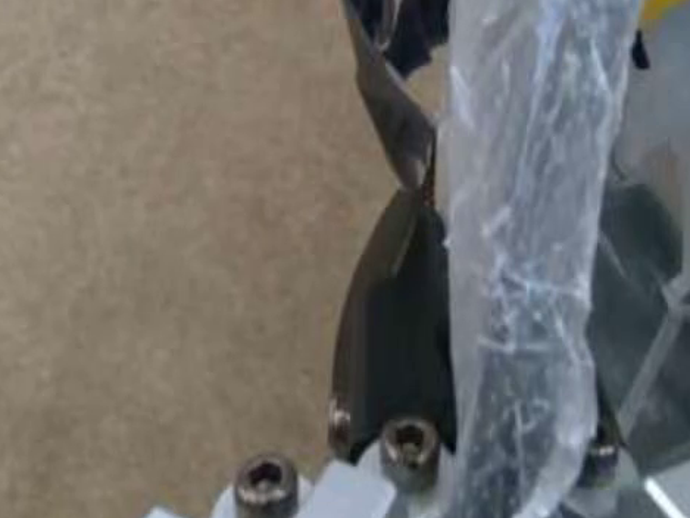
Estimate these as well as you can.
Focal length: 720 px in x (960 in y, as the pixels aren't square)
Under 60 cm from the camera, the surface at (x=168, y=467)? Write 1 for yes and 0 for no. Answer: 1
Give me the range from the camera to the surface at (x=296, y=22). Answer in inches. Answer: 18.8 in.
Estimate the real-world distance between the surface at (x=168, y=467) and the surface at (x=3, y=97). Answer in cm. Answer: Roughly 21.9 cm.
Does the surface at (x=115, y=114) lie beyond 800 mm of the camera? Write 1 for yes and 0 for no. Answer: 0
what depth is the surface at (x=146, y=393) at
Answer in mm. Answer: 399 mm or so.
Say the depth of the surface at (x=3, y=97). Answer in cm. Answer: Estimated at 46.8 cm.
